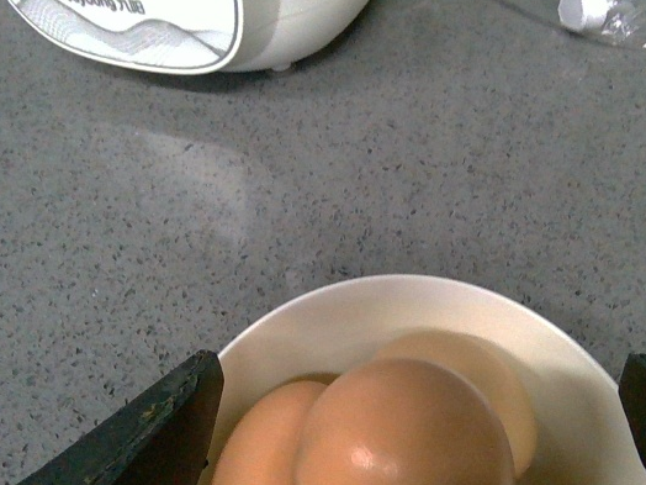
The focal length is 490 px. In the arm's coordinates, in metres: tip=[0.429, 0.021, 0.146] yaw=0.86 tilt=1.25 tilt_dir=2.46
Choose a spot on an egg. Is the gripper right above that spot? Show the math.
Egg: pixel (403, 459)
Where the gripper would land: (412, 366)
Error right in the picture ≈ -0.002 m
Error up in the picture ≈ -0.020 m
Picture right, in the arm's axes = (cos(yaw), sin(yaw)) = (cos(0.86), sin(0.86)) = (0.652, 0.758)
Picture up, in the arm's axes = (-sin(yaw), cos(yaw)) = (-0.758, 0.652)
Move = error right × picture right + error up × picture up = -0.002 × (0.652, 0.758) + (-0.020) × (-0.758, 0.652) = (0.014, -0.015) m
New position = tip + move = (0.429, 0.021) + (0.014, -0.015) = (0.443, 0.006) m
Length of the move = √(0.014² + (-0.015)²) = 0.021 m
Lined up (within 0.02 m)? 0.021 ≥ 0.02, so no
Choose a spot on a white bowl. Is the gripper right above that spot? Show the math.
White bowl: pixel (332, 327)
Where the gripper would land: (412, 366)
Error right in the picture ≈ -0.022 m
Error up in the picture ≈ 0.030 m
Picture right, in the arm's axes = (cos(yaw), sin(yaw)) = (cos(0.86), sin(0.86)) = (0.652, 0.758)
Picture up, in the arm's axes = (-sin(yaw), cos(yaw)) = (-0.758, 0.652)
Move = error right × picture right + error up × picture up = -0.022 × (0.652, 0.758) + 0.030 × (-0.758, 0.652) = (-0.037, 0.003) m
New position = tip + move = (0.429, 0.021) + (-0.037, 0.003) = (0.392, 0.024) m
Length of the move = √((-0.037)² + 0.003²) = 0.037 m
Lined up (within 0.02 m)? 0.037 ≥ 0.02, so no
